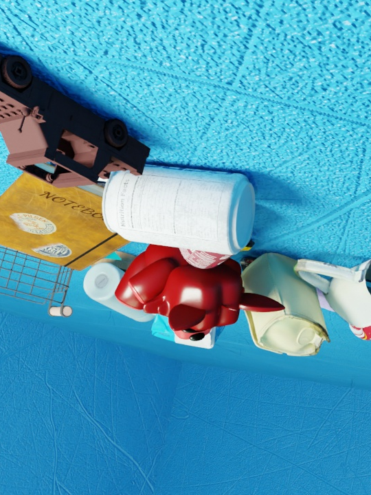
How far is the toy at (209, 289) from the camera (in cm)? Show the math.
Opposite edges: (115, 291), (283, 308)
Actual size across the view: about 21.8 cm
Size in pixels = sqrt((283 - 115)^2 + (308 - 291)^2) = 169 px
Focal length: about 630 px
Distance = focal length * actual size / size in pixels = 630 * 21.8 / 169 = 81.3 cm
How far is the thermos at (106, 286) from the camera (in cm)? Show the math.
Opposite edges: (84, 276), (154, 316)
Actual size across the view: about 14.1 cm
Size in pixels = sqrt((154 - 84)^2 + (316 - 276)^2) = 81 px
Distance = focal length * actual size / size in pixels = 630 * 14.1 / 81 = 109.7 cm
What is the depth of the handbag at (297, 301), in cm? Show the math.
Opposite edges: (285, 255), (285, 354)
Actual size across the view: about 13.5 cm
Size in pixels = 354 - 255 = 99 px
Distance = focal length * actual size / size in pixels = 630 * 13.5 / 99 = 85.9 cm
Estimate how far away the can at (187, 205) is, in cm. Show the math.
Opposite edges: (102, 202), (254, 216)
Actual size across the view: about 15.0 cm
Size in pixels = sqrt((254 - 102)^2 + (216 - 202)^2) = 153 px
Distance = focal length * actual size / size in pixels = 630 * 15.0 / 153 = 61.8 cm
